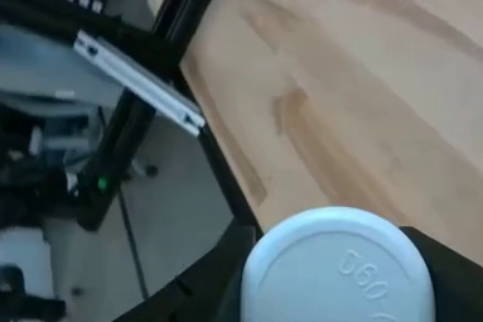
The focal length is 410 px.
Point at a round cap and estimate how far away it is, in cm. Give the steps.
Location: (338, 297)
Edge pixels: (242, 308), (433, 308)
Apparent span = 433 - 242 = 191 px
Real span: about 3.8 cm
Depth = focal length * real span / apparent span = 410 * 3.8 / 191 = 8.2 cm
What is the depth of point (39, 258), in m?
3.713
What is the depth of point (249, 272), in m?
0.084
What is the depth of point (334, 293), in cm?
8.0
